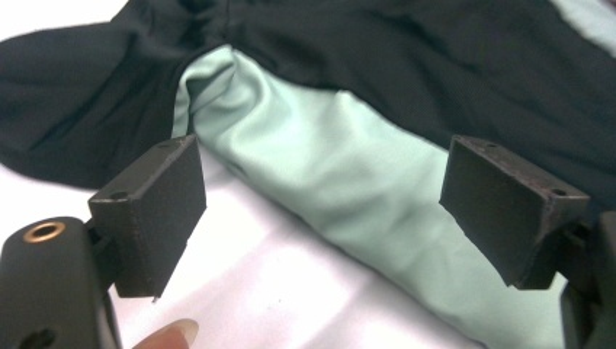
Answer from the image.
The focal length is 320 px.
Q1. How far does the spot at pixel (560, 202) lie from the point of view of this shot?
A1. It's 6.2 centimeters away.

